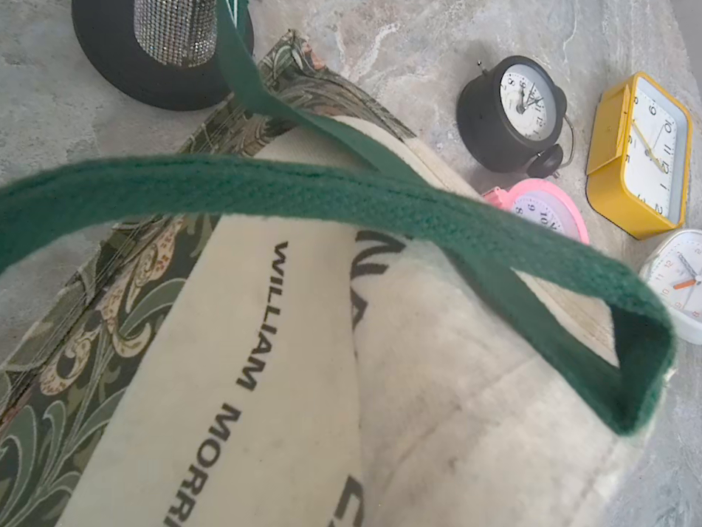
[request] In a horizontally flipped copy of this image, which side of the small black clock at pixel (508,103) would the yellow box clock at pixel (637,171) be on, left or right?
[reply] left
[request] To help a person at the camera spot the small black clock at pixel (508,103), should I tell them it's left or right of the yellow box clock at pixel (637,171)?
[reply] left
